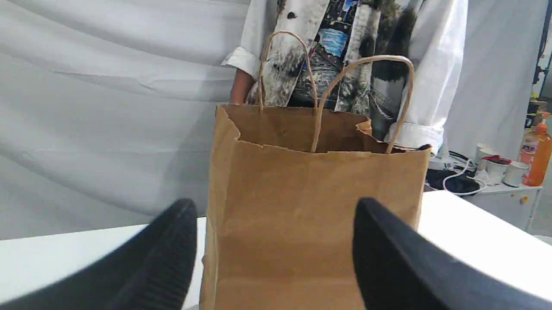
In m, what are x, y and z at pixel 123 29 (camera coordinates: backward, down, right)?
(-0.976, -0.256, -0.369)

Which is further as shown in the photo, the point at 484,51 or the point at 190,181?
the point at 484,51

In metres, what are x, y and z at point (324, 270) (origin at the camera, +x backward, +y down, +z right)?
(-0.371, 0.131, 0.051)

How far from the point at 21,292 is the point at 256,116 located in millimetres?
383

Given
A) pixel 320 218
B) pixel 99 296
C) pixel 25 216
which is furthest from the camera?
pixel 25 216

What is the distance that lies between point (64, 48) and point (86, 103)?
0.467 feet

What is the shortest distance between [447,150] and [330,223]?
4.932ft

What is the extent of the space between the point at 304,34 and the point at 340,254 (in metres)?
0.495

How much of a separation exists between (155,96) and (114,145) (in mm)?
170

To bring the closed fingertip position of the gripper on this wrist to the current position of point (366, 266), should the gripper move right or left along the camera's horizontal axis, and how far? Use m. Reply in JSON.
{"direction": "right", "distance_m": 0.024}

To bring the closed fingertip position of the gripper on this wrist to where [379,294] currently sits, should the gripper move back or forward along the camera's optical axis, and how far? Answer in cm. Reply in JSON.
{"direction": "back", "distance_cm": 2.4}

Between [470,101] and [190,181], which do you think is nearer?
[190,181]

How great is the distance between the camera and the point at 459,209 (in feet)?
2.910

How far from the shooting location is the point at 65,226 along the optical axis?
1.063 metres

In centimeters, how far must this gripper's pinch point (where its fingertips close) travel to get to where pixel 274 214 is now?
22.8

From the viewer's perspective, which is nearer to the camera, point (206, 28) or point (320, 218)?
point (320, 218)

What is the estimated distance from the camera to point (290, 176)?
1.095ft

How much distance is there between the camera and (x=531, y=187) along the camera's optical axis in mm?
1551

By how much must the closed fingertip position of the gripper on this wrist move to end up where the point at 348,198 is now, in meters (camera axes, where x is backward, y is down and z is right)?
(-0.230, 0.030, 0.068)

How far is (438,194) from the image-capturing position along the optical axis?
3.127 feet

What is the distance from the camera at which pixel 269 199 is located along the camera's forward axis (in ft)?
1.117

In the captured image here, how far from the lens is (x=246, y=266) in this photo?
0.360m

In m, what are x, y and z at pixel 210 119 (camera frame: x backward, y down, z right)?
(-1.140, -0.039, -0.179)

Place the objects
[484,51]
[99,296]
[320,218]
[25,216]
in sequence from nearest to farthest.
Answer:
[99,296] → [320,218] → [25,216] → [484,51]

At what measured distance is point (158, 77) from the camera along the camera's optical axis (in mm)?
1040

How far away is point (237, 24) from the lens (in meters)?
1.109

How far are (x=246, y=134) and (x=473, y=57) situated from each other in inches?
60.41
